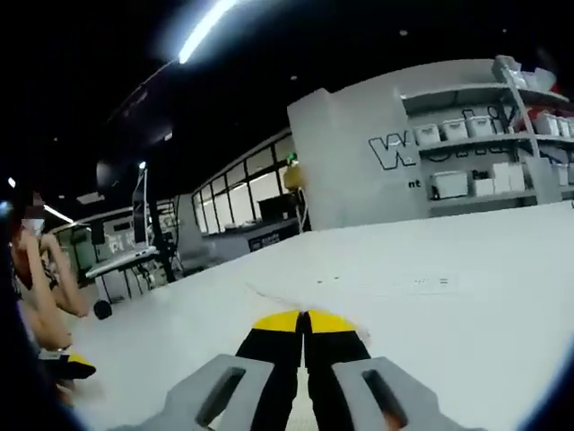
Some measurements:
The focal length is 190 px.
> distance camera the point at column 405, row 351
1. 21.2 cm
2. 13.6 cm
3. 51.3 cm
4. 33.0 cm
2
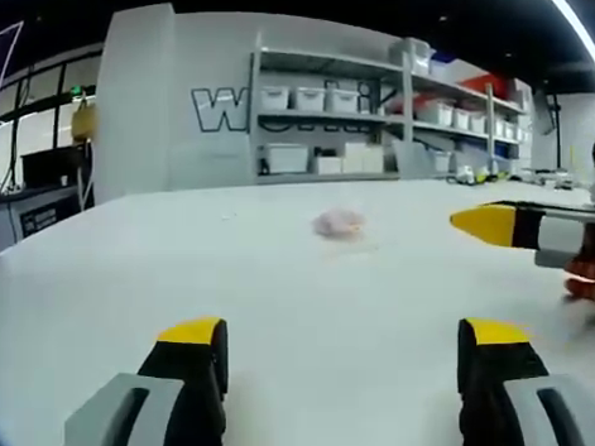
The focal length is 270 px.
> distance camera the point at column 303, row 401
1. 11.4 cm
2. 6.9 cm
1
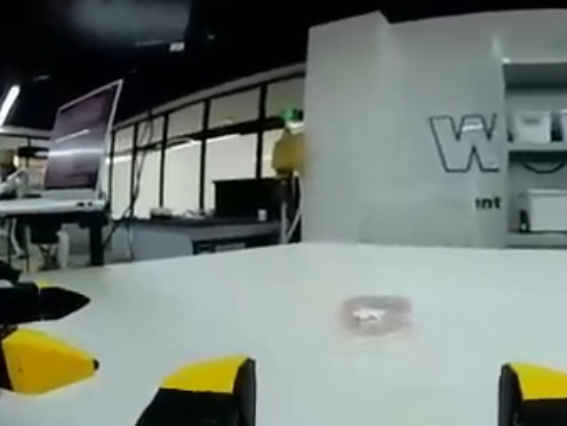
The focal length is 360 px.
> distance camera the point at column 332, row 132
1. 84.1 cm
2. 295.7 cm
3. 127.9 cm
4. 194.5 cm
2
